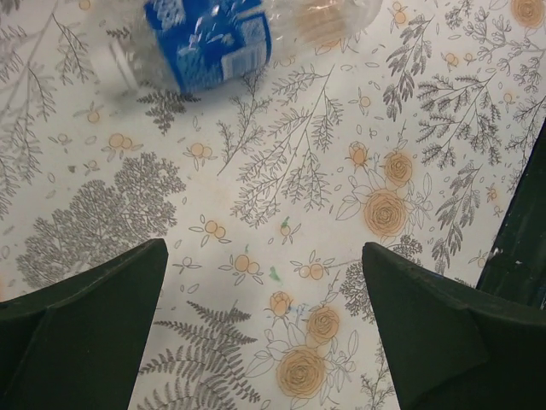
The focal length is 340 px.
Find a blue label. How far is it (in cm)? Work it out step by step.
Location: (213, 42)
Endpoints: (159, 46), (270, 46)
Apparent span = 270 - 159 = 111 px
Real span: about 7.4 cm
Depth = focal length * real span / apparent span = 340 * 7.4 / 111 = 22.7 cm
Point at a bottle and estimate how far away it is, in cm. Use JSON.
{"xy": [186, 46], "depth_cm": 21.2}
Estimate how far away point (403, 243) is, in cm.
28.7
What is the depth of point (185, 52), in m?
0.213
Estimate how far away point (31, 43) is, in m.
0.244
